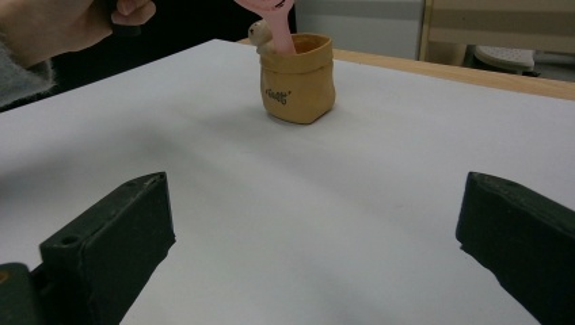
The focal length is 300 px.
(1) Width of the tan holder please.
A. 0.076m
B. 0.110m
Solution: A
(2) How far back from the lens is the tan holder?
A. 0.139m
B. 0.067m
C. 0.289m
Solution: C
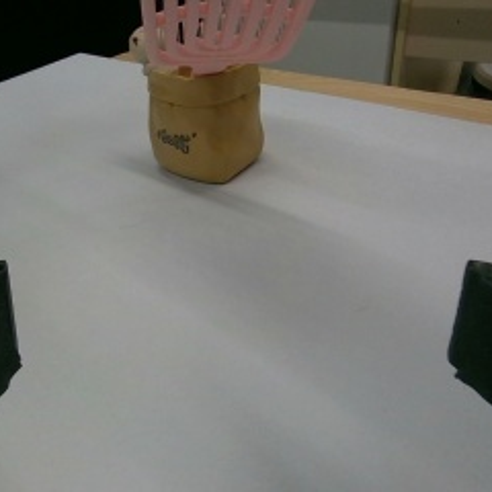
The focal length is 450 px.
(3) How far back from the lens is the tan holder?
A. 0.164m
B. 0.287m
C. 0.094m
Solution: B
